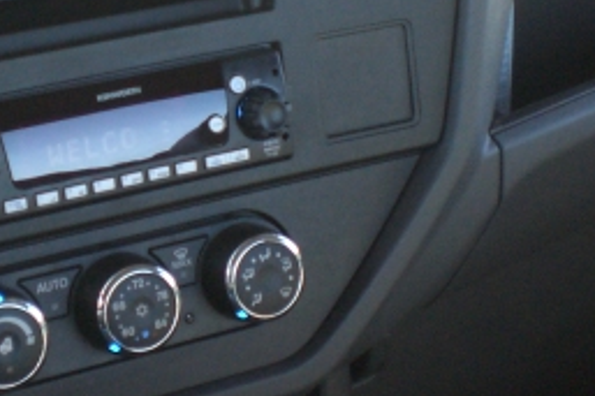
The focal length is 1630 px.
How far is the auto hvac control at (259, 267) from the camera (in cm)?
84.3
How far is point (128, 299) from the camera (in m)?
0.802
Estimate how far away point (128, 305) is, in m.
0.802
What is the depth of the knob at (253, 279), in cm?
84.3
